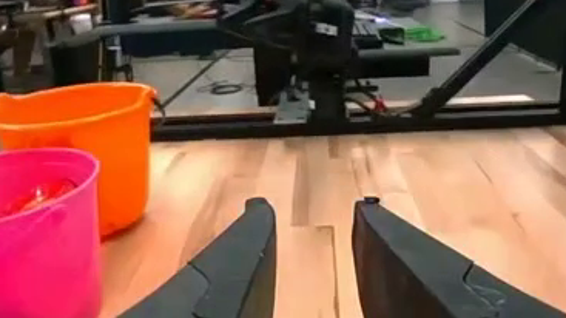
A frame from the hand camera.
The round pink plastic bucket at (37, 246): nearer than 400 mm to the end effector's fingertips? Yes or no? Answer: Yes.
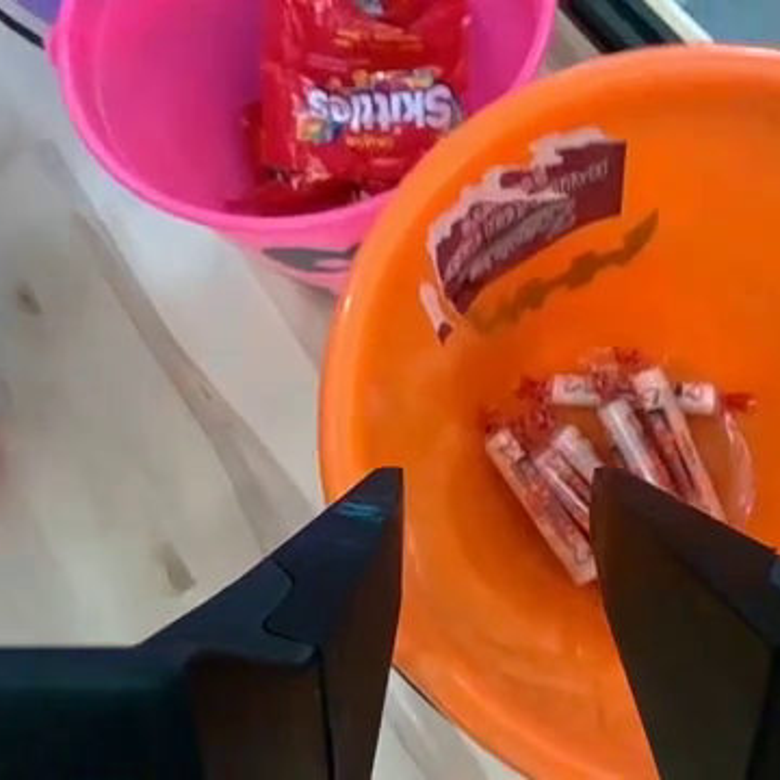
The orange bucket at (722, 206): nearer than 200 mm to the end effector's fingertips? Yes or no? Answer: Yes.
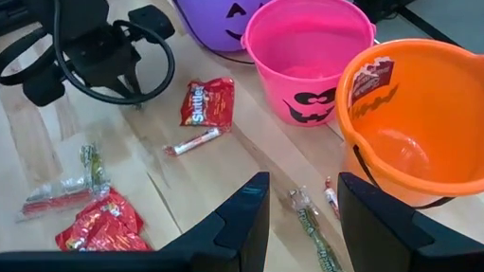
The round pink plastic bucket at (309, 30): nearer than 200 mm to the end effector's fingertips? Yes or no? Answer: No.
